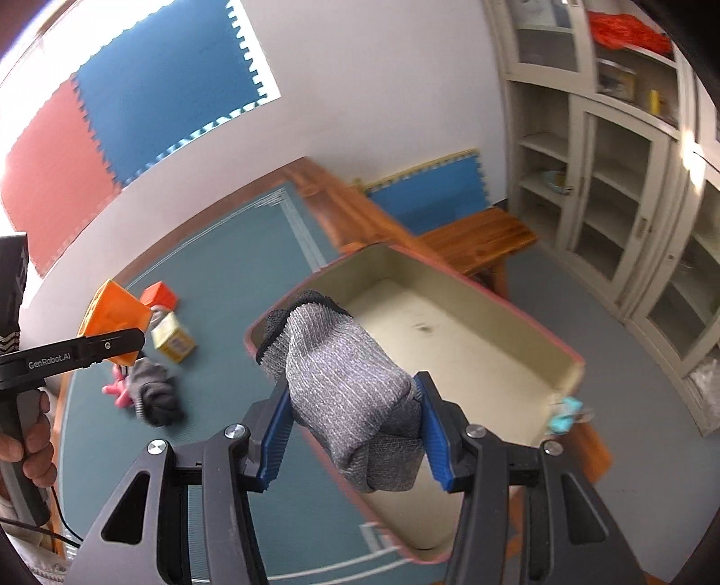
[request] What depth would a depth sensor at the camera report for the container at (468, 356), in centimetres?
[reply] About 24.0 cm.
[request] closer one? the wooden bench at (486, 234) / point (537, 220)
[reply] The wooden bench at (486, 234) is closest.
[request] Please tell me the depth of the black cuff at (312, 299) as seen from the camera. Measure in centimetres.
[reply] I'd estimate 12.0 cm.
[request] What's the depth of point (268, 462) in this frame, in centimetres?
[reply] 6.8 cm.
[request] What's the distance between point (378, 178) and the black cuff at (312, 299), in centimetres?
[reply] About 96.7 cm apart.
[request] Can you measure point (149, 356) to the container at (468, 356), in centimetres?
[reply] About 47.9 cm apart.
